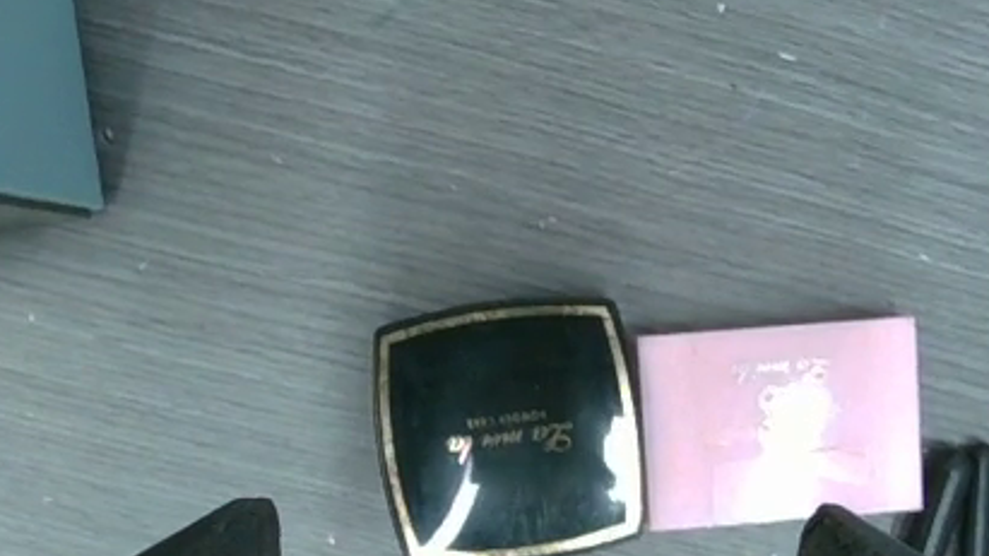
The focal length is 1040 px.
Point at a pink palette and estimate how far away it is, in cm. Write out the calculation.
Location: (778, 407)
Endpoints: (646, 433), (917, 413)
Size in the image = √((917 - 646)² + (433 - 413)²) = 272 px
Real size ≈ 7.2 cm
Distance = focal length × real size / size in the image = 1040 × 7.2 / 272 = 27.5 cm
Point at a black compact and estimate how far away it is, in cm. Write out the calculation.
Location: (508, 420)
Endpoints: (381, 445), (635, 418)
Size in the image = √((635 - 381)² + (445 - 418)²) = 255 px
Real size ≈ 6.4 cm
Distance = focal length × real size / size in the image = 1040 × 6.4 / 255 = 26.1 cm
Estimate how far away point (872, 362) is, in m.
0.27
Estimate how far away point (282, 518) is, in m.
0.28
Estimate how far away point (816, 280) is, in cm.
28.0
